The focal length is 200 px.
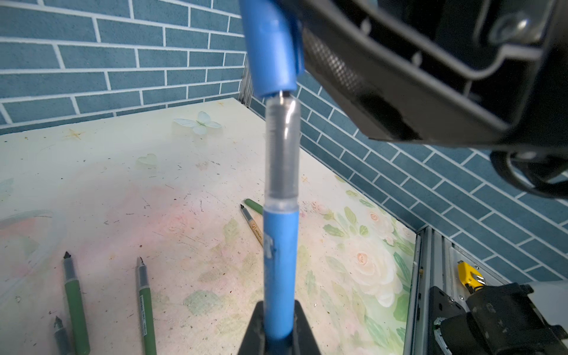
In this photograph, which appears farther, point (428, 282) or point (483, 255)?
point (483, 255)

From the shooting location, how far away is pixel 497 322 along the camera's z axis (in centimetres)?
27.2

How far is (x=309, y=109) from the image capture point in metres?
0.621

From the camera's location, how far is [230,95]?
2.220 feet

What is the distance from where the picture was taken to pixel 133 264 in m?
0.266

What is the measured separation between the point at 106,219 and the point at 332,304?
0.367 m

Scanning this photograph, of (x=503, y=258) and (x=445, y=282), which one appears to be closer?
(x=445, y=282)

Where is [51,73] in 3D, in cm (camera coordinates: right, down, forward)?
(-37.2, -18.2, 32.9)

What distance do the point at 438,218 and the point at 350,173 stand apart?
0.257 meters

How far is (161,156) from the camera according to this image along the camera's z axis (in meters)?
0.403

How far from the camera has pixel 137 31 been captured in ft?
1.256

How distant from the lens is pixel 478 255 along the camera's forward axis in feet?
1.729

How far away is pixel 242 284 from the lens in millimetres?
297

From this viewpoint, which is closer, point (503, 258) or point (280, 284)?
point (280, 284)

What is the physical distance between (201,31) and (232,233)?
0.457 m

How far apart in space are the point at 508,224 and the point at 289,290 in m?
0.672

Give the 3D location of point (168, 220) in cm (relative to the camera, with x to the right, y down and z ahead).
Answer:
(-17.6, 4.6, 32.1)
